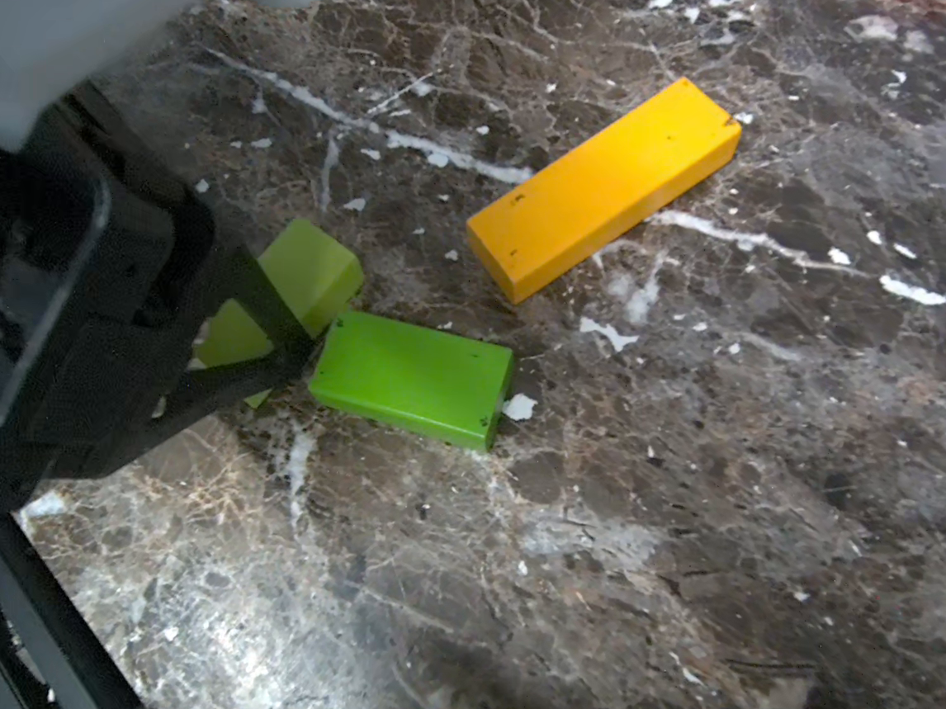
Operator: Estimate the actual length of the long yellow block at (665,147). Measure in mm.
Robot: 93
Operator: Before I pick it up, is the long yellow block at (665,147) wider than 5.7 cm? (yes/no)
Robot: no
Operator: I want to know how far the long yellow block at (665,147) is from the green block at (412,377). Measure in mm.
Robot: 111
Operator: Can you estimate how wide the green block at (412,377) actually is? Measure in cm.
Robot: 3.1
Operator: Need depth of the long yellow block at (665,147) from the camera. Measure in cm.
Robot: 18.4
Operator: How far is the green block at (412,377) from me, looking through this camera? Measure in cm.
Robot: 17.4
